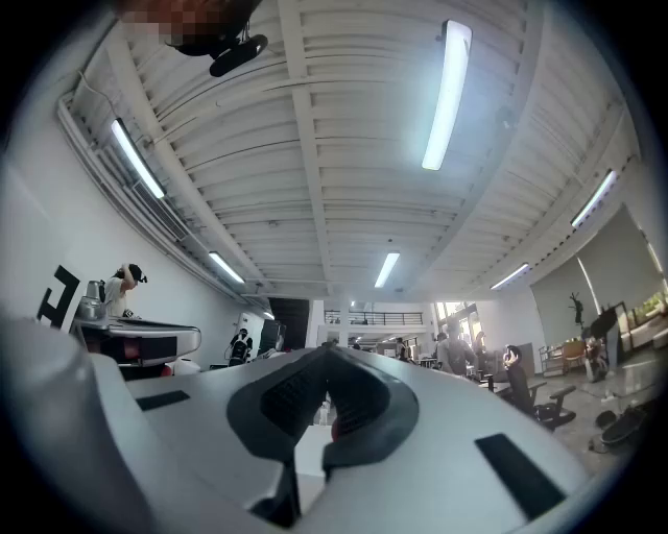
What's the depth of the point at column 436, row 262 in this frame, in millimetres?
2365 millimetres.
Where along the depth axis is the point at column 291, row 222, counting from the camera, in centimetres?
214.2 centimetres.
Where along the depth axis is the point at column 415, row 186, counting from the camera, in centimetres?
150.4 centimetres.
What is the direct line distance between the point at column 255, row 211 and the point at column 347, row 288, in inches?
110.2 inches.
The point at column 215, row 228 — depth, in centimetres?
205.0 centimetres.
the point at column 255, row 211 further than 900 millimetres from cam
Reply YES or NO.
YES.
